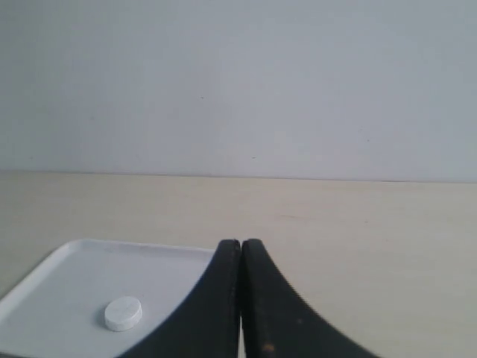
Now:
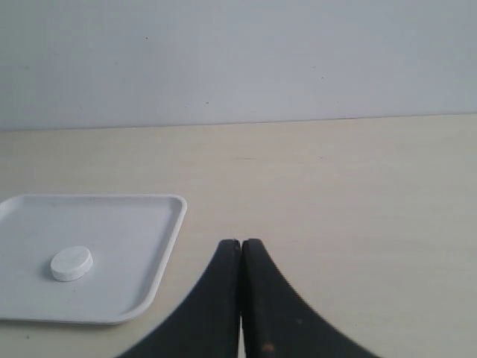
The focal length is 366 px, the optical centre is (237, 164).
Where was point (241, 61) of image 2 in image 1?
[288, 121]
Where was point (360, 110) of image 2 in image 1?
[405, 172]
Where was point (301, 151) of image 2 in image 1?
[344, 211]
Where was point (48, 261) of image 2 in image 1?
[102, 309]
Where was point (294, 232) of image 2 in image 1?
[337, 300]
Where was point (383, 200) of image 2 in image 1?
[430, 272]
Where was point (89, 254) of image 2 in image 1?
[139, 305]
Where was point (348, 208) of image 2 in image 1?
[393, 278]
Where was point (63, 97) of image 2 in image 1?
[122, 146]
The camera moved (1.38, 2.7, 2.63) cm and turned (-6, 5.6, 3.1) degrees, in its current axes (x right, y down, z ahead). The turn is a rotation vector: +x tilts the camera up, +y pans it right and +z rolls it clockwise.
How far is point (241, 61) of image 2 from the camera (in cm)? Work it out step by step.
Same point in image 1: (288, 121)
Lens distortion: small
Without the rotation = (288, 121) rotated by (6, -5.6, -3.1) degrees = (249, 80)
Parallax in y = 80 - 61 = 19 px
Pixels from centre = 80 - 164 = -84 px
Depth = (focal length · move down - pixels from centre · move ahead) / parallax = (366 · 2.7 - (-84) · 2.63) / 19 = (988.2 - (-220.92)) / 19 = 1209.12 / 19 = 63.6 cm
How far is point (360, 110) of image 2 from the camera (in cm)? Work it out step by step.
Same point in image 1: (405, 172)
Lens distortion: small
Without the rotation = (405, 172) rotated by (6, -5.6, -3.1) degrees = (363, 126)
Parallax in y = 126 - 110 = 16 px
Pixels from centre = 126 - 164 = -38 px
Depth = (focal length · move down - pixels from centre · move ahead) / parallax = (366 · 2.7 - (-38) · 2.63) / 16 = (988.2 - (-99.94)) / 16 = 1088.14 / 16 = 68.0 cm
